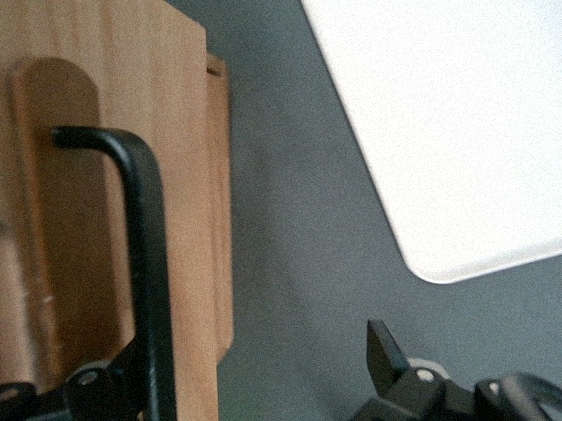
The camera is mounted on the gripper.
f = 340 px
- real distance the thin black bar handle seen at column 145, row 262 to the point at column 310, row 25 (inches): 12.8
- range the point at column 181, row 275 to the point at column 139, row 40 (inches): 4.6
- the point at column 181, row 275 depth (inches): 7.2
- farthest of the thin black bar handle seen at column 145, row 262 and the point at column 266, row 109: point at column 266, row 109
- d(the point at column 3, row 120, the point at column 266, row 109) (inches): 11.6
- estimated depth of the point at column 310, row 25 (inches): 13.7
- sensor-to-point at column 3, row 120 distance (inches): 4.2
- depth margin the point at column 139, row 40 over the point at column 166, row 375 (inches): 1.4
